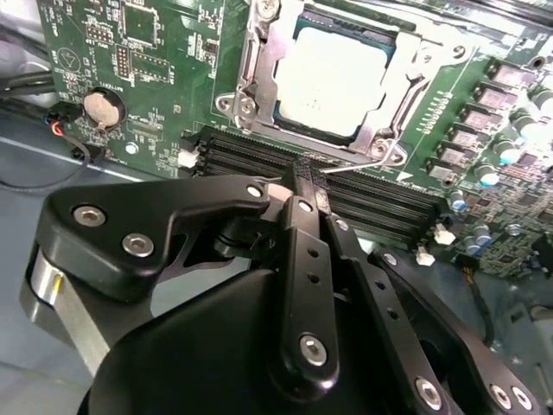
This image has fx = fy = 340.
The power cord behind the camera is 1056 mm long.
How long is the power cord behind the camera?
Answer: 1056 mm
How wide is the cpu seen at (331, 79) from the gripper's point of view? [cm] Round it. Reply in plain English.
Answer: Close to 5 cm.
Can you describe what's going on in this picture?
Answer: A black mechanical gripper with linked fingers and silver screws reaches over a green circuit board. The board has a processor held in a metal frame, a row of long black memory slots and a round coin battery. Some cables and a grey metal surface are visible around the edges.
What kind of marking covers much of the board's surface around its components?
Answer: It has small white printed lines and lettering.
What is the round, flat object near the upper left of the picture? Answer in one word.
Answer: Battery
